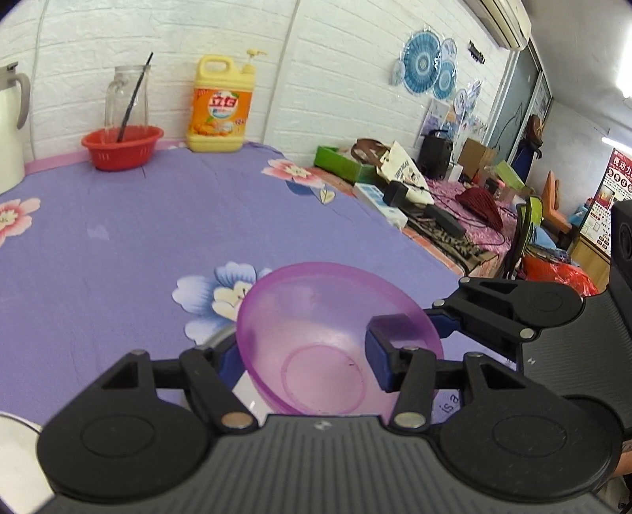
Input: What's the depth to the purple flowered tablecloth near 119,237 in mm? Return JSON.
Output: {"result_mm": 289}
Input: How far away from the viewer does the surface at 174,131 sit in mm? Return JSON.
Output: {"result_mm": 597}
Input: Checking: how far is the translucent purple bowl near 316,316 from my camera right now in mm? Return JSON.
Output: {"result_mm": 163}
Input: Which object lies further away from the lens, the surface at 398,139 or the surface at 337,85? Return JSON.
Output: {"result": "surface at 398,139"}
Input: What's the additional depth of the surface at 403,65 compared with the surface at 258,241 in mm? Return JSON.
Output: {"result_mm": 567}
